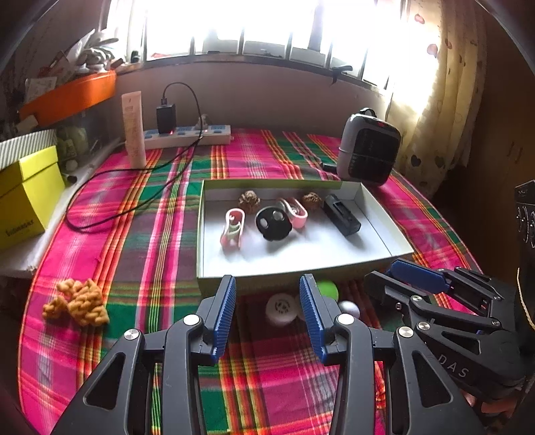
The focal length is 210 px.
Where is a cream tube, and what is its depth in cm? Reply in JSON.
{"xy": [134, 129], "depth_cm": 27.2}
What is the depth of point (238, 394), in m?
0.118
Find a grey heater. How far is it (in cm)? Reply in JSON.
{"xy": [368, 151], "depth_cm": 31.6}
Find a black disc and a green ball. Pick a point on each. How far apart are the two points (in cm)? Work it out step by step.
Black disc: pixel (273, 223), depth ~ 22.9 cm
Green ball: pixel (328, 289), depth ~ 16.4 cm
Difference across the image ~ 7.3 cm
Depth difference = 22.9 - 16.4 = 6.5 cm
Total distance = sqrt(difference across the image**2 + depth difference**2) = sqrt(7.3**2 + 6.5**2) = 9.8 cm
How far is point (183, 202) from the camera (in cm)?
26.4
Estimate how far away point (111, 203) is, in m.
0.245
